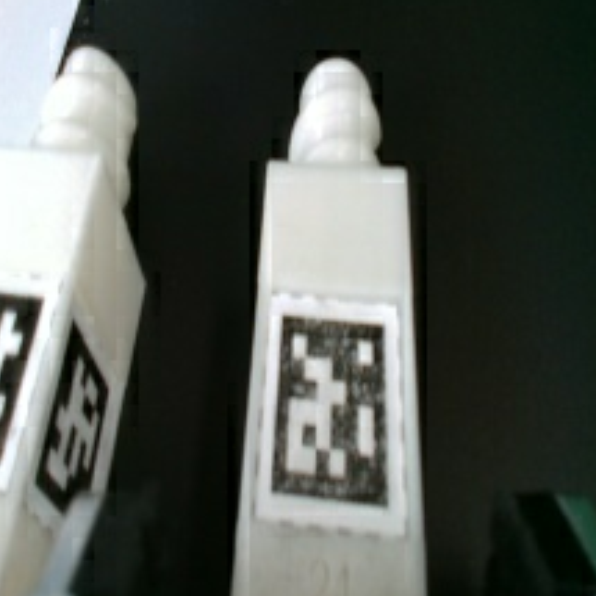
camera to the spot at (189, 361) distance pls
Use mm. around 116mm
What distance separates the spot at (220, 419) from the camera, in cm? around 11.0cm
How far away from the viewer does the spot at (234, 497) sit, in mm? around 104mm
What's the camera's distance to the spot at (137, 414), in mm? around 111mm
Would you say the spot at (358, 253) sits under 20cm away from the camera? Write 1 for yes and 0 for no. 1
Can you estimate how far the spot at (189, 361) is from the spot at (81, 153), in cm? around 3.8cm
